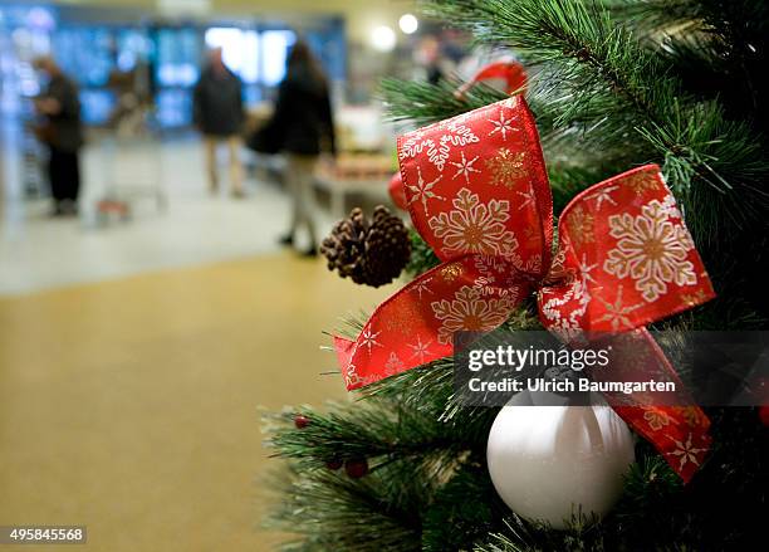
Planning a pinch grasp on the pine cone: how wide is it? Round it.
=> 5 centimeters
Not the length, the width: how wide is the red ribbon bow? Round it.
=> 16 centimeters
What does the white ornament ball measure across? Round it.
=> 8 centimeters
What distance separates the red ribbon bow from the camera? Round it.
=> 70 centimeters
